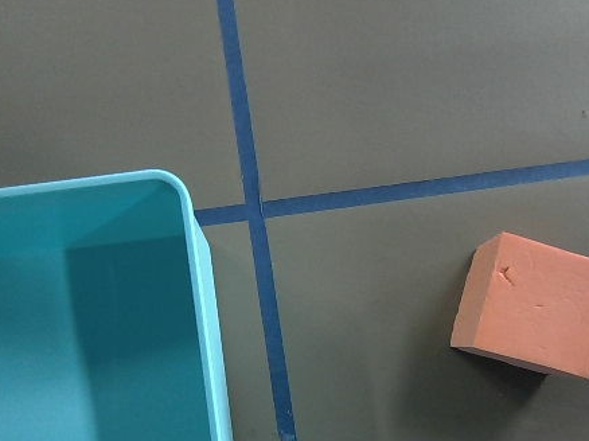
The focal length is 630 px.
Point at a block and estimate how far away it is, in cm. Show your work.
Location: (534, 299)
Opposite edges: (518, 364), (551, 246)
Span in the image = √((551 - 518)² + (364 - 246)²) = 123 px
Actual span ≈ 6.2 cm
Distance from the camera = focal length · actual span / span in the image = 630 · 6.2 / 123 = 31.8 cm
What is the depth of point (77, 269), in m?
0.357
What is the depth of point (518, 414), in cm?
37.3
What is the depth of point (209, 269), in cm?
33.9
